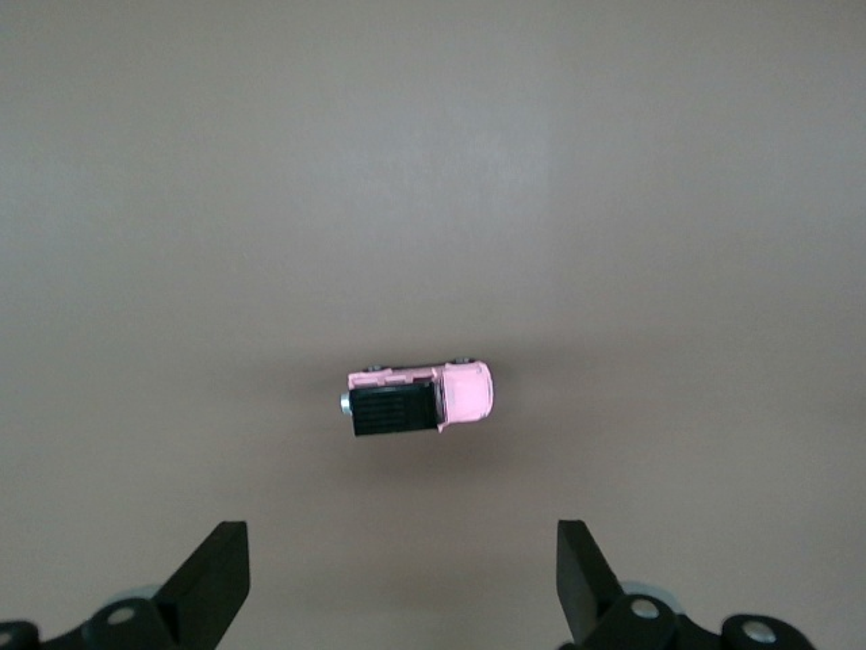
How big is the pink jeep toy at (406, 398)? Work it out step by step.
Real span ≈ 13.2 cm
Endpoints: (341, 404), (493, 391)
Span in pixels = sqrt((493 - 341)^2 + (404 - 391)^2) = 153 px
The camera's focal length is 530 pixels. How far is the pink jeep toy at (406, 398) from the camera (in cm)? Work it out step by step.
Depth = focal length * real span / span in pixels = 530 * 13.2 / 153 = 45.7 cm
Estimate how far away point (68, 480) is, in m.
0.498
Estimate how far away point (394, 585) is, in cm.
51.3
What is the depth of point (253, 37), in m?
0.440
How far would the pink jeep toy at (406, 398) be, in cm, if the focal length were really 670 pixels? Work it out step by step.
Depth = focal length * real span / span in pixels = 670 * 13.2 / 153 = 57.8 cm
